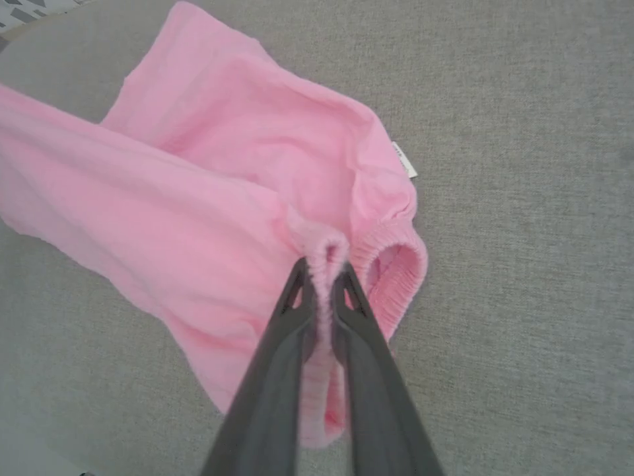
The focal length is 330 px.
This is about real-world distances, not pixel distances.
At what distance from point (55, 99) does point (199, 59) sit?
0.207 m

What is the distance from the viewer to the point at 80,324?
0.825 ft

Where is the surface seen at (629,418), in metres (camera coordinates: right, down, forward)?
(0.130, 0.075, 0.132)

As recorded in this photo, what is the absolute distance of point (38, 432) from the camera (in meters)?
0.256

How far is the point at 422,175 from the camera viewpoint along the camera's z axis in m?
0.179

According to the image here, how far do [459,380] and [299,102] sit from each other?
174 mm

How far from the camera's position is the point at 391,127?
192 mm

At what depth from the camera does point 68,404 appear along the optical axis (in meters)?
0.247

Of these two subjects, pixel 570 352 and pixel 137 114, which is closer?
pixel 570 352

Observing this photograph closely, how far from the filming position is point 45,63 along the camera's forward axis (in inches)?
14.77

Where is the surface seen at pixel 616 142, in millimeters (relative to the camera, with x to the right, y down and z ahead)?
(142, -45, 153)

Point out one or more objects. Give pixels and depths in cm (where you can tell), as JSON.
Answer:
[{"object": "garment", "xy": [205, 185]}, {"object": "small white label", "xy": [405, 159], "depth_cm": 18.4}]

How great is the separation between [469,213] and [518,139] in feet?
0.149

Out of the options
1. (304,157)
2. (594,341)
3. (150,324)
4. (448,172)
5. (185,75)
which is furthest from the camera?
(185,75)

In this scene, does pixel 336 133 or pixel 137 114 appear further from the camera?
pixel 137 114

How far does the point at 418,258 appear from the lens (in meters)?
0.145

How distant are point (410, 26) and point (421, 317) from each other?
179mm

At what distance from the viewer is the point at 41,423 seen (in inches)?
10.08
